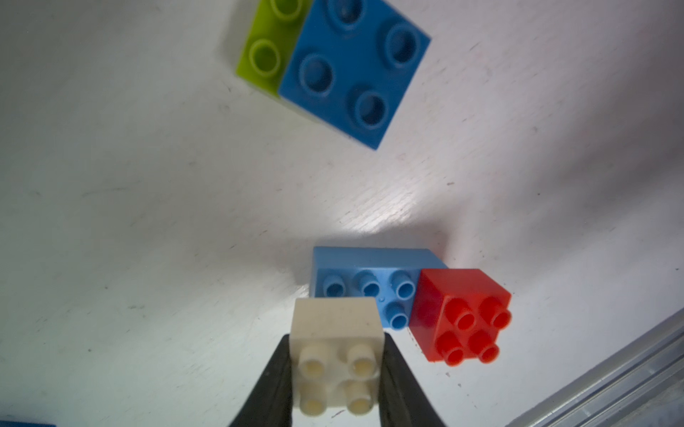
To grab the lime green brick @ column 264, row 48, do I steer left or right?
left
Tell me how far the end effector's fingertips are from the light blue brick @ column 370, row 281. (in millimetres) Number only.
27
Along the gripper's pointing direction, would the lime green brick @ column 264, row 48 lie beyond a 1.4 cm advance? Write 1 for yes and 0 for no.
1
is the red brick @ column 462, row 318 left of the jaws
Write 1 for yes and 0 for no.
0
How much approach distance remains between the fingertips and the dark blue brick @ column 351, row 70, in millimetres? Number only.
9
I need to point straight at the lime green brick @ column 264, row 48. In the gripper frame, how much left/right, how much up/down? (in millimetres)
left by 23 and up by 97
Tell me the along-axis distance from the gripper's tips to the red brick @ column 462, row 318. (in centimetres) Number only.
1.1
